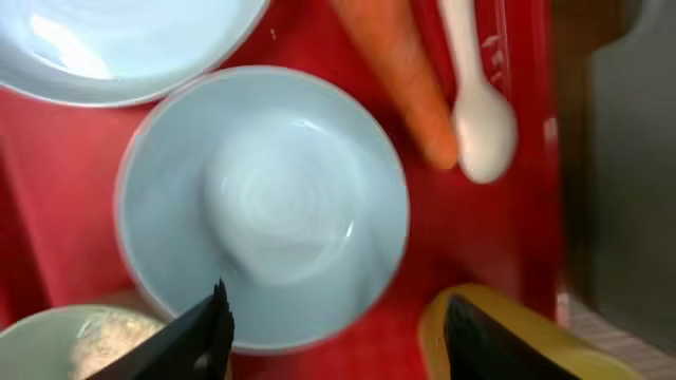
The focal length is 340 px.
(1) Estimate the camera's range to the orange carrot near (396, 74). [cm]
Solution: About 15.9cm.
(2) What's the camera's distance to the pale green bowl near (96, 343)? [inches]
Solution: The camera is 7.4in from the pale green bowl near (96, 343).
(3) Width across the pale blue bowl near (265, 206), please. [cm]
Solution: 11.8cm, roughly.
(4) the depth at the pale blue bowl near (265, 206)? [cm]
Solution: Maybe 18.5cm.
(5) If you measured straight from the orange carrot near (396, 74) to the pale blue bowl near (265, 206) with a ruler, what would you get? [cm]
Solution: About 9.5cm apart.
